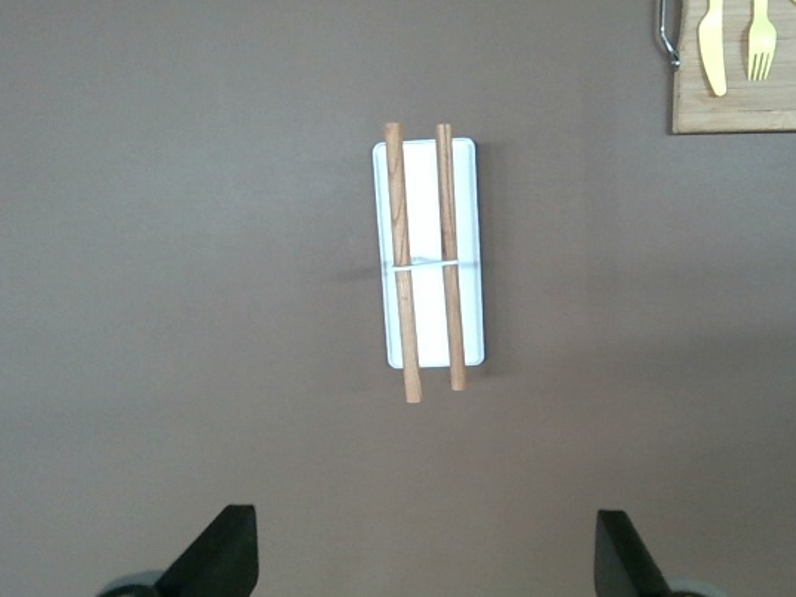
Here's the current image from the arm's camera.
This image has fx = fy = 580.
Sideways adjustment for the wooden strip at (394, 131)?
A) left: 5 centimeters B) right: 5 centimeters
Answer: A) left: 5 centimeters
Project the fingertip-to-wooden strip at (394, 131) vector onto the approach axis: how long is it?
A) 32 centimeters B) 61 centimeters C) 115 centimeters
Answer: A) 32 centimeters
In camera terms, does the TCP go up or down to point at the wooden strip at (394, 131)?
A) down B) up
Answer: B) up
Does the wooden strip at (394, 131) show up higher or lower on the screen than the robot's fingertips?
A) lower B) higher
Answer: B) higher
